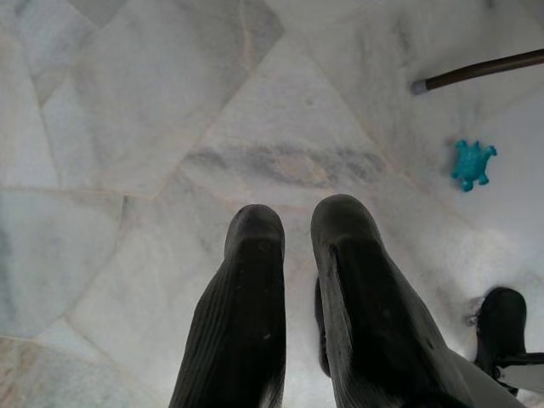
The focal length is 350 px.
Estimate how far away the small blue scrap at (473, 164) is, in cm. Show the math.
Physical size ≈ 8.7 cm
Opposite edges: (470, 189), (477, 141)
Size in pixels = √((477 − 470)² + (189 − 141)²) = 49 px
Depth = focal length × physical size / size in pixels = 350 × 8.7 / 49 = 62.1 cm
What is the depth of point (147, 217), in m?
0.683
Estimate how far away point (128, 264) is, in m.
0.679
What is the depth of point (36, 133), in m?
0.729
